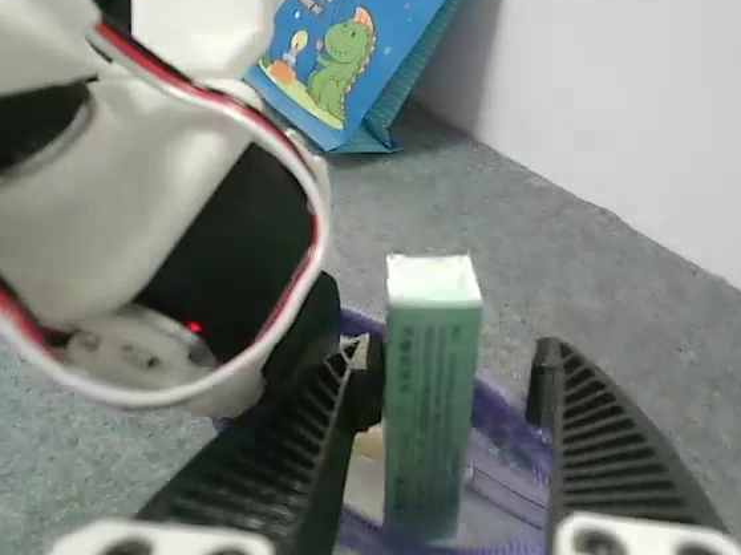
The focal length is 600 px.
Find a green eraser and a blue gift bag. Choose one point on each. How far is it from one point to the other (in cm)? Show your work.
Green eraser: pixel (433, 396), depth ≈ 11.5 cm
Blue gift bag: pixel (371, 23), depth ≈ 58.0 cm
Difference in the image plane ≈ 24.6 cm
Depth difference = 58.0 − 11.5 = 46.5 cm
Straight-line distance = √(difference in the image plane² + depth difference²) = √(24.6² + 46.5²) = 52.6 cm
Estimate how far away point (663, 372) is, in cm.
37.4
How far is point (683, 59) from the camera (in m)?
0.45
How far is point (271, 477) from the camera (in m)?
0.09
